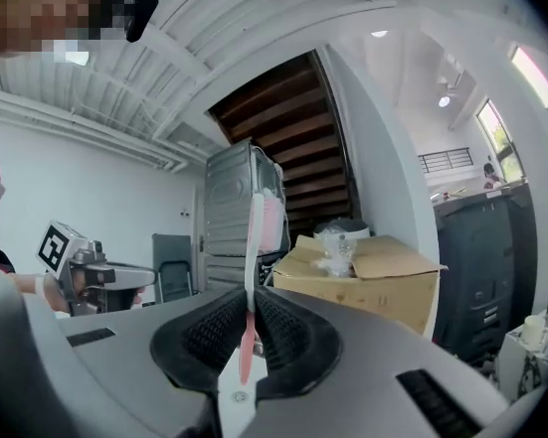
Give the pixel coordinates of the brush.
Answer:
(250, 245)

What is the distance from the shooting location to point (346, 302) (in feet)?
1.34

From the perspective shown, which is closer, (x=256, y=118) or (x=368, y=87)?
(x=368, y=87)

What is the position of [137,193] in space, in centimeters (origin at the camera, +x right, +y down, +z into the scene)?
(-203.2, -36.7, 170.8)

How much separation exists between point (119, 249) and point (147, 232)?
0.48m

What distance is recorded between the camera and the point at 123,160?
151.2 centimetres

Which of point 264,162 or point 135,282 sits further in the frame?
point 264,162

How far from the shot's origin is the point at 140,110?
119.7 cm

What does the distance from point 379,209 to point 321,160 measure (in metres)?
1.07

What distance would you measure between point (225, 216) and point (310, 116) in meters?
1.48

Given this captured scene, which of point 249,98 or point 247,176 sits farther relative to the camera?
point 249,98

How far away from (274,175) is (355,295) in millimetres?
1115

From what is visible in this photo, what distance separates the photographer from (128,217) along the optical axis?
61.64 inches

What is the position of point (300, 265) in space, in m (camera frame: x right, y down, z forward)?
(0.122, 0.210, 0.665)

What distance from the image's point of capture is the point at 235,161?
1053 mm

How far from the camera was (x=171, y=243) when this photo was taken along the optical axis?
6.341 ft

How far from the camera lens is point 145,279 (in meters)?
0.17

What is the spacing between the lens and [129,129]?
1394mm
